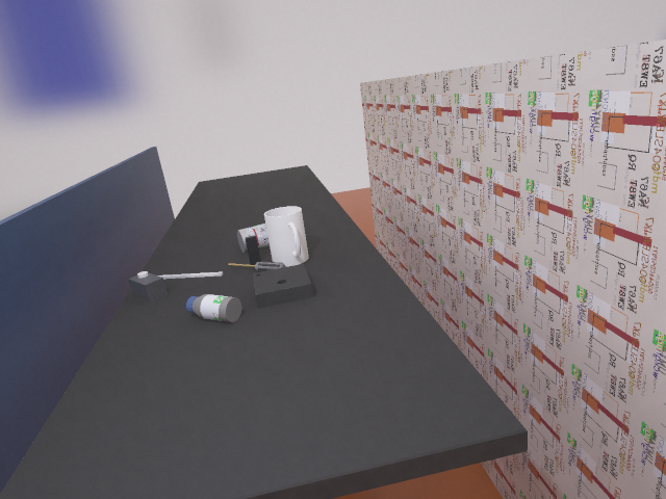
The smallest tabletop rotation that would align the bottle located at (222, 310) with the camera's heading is 62 deg.
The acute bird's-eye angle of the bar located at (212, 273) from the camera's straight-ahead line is 78 deg.
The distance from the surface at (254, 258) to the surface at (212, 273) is 9.7cm.
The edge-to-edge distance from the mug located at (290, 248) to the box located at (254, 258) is 2.8cm.
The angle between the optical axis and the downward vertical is 70 deg.
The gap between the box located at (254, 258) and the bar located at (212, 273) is 6.7cm.
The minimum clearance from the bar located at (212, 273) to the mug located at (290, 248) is 11.1cm.
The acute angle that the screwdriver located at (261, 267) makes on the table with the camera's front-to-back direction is 62 deg.
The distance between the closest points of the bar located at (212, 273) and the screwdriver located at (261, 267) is 2.6cm.
